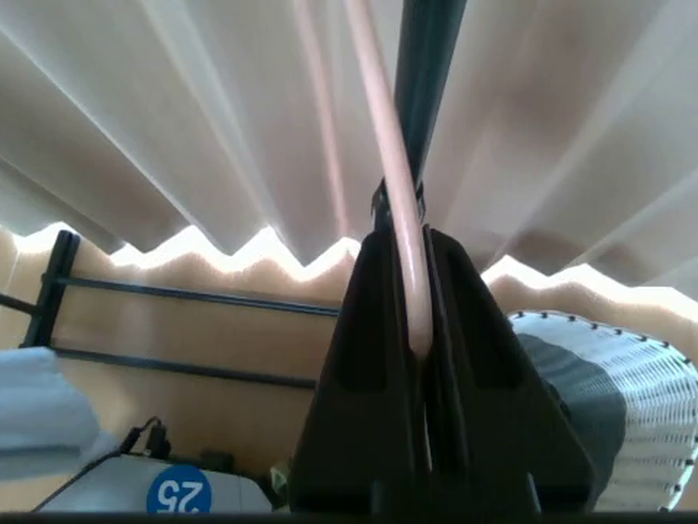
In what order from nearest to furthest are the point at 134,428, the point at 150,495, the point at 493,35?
1. the point at 493,35
2. the point at 150,495
3. the point at 134,428

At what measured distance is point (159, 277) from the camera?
1.046m

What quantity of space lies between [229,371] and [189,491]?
31.8 centimetres

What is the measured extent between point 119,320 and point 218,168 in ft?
1.571

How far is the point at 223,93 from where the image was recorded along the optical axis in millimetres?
570

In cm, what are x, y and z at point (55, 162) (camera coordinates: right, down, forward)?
(-43.5, -14.8, 72.5)

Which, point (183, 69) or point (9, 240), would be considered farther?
point (9, 240)

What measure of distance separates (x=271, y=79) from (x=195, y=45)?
87 mm

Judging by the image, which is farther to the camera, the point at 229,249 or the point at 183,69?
the point at 229,249

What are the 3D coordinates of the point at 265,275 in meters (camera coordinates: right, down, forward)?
(-0.180, 0.031, 1.041)

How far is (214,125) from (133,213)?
1.200 feet

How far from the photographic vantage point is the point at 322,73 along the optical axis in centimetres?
53.4

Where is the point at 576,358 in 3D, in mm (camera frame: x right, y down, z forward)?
(375, 159, 755)

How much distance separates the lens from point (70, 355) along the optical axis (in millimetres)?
1019

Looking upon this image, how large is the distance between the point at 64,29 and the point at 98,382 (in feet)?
2.479

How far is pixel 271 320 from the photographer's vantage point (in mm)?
1021

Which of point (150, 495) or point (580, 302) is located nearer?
point (150, 495)

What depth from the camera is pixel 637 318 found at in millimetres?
1042

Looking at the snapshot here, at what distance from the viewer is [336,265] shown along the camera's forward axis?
3.435ft

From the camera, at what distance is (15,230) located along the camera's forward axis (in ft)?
3.296

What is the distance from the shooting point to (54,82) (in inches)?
20.81

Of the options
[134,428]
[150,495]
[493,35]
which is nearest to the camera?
[493,35]

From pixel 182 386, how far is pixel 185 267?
0.828 ft
